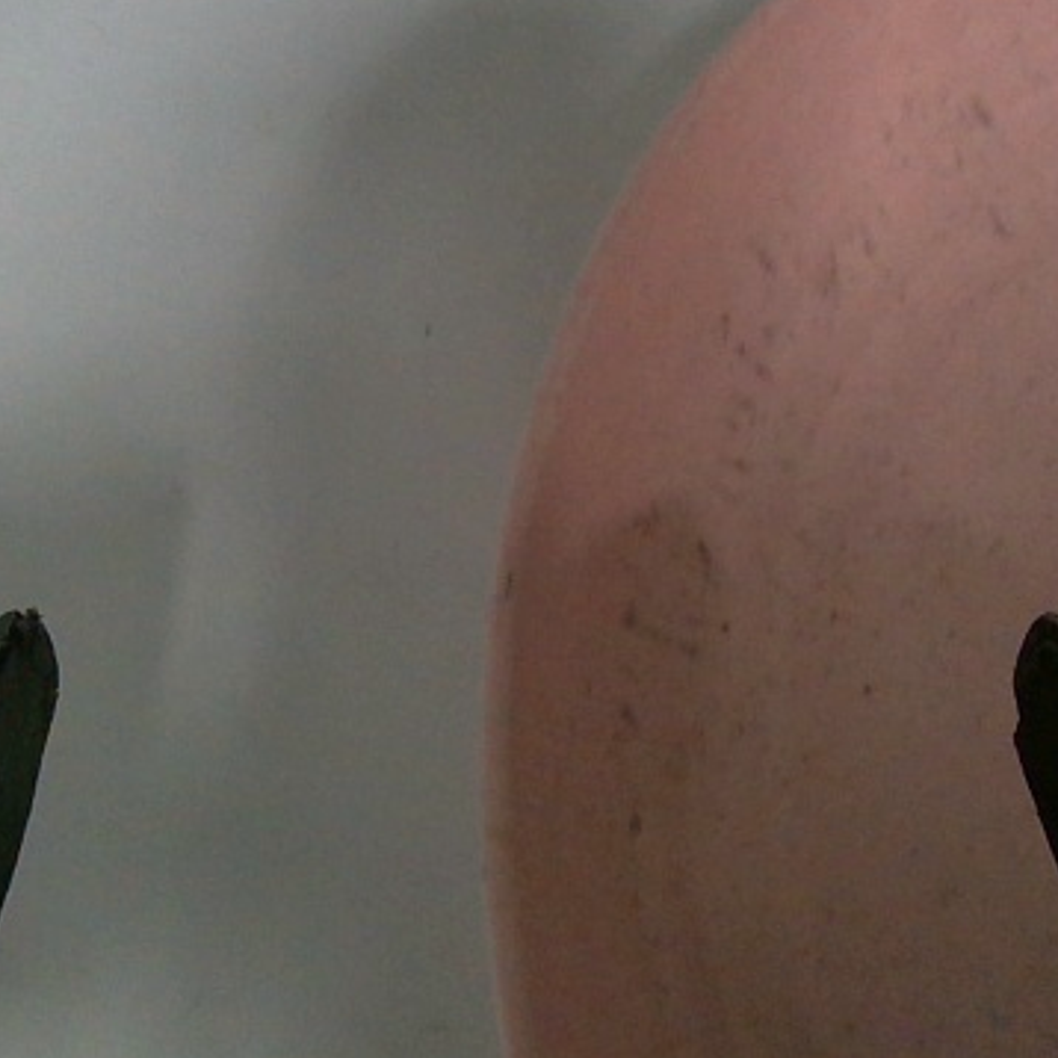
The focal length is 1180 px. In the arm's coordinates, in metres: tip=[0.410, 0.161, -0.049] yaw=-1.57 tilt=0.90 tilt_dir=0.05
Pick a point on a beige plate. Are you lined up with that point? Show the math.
Beige plate: pixel (956, 341)
Going straight down, the gripper lands at: (501, 636)
Offset right in the image ≈ 0.055 m
Offset up in the image ≈ 0.038 m
Image right, in the arm's axes = (cos(yaw), sin(yaw)) = (cos(-1.57), sin(-1.57)) = (0.001, -1.000)
Image up, in the arm's axes = (-sin(yaw), cos(yaw)) = (1.000, 0.001)
Move = offset right × image right + offset up × image up = 0.055 × (0.001, -1.000) + 0.038 × (1.000, 0.001) = (0.038, -0.055) m
Target = tip + move = (0.410, 0.161) + (0.038, -0.055) = (0.448, 0.106) m
Length of the move = √(0.038² + (-0.055)²) = 0.067 m
Lined up (within 0.02 m)? 0.067 ≥ 0.02, so no
